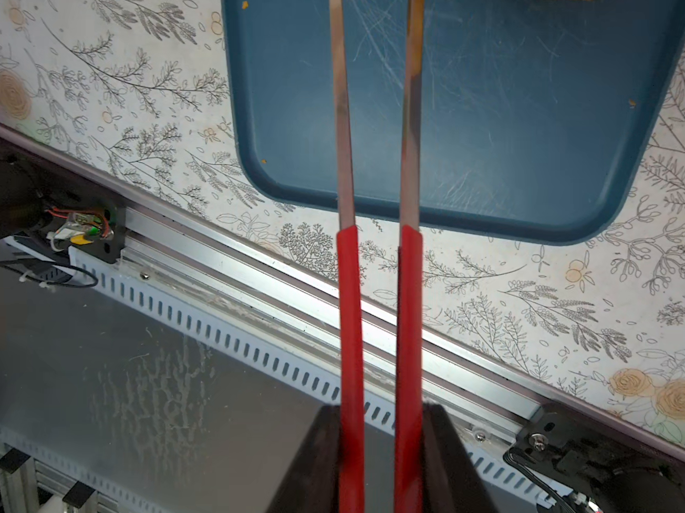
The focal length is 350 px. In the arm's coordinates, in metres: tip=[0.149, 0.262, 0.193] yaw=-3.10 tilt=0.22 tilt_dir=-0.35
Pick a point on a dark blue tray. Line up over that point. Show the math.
Dark blue tray: pixel (546, 77)
Going straight down, the gripper lands at: (375, 431)
Offset right in the image ~ 0.069 m
Offset up in the image ~ 0.083 m
Image right, in the arm's axes = (cos(yaw), sin(yaw)) = (cos(-3.10), sin(-3.10)) = (-0.999, -0.042)
Image up, in the arm's axes = (-sin(yaw), cos(yaw)) = (0.042, -0.999)
Move = offset right * image right + offset up * image up = 0.069 * (-0.999, -0.042) + 0.083 * (0.042, -0.999) = (-0.065, -0.086) m
Target = tip + move = (0.149, 0.262) + (-0.065, -0.086) = (0.084, 0.176) m
Distance to move = sqrt((-0.065)**2 + (-0.086)**2) = 0.108 m
Lined up to begin with (within 0.02 m)? 0.108 >= 0.02, so no
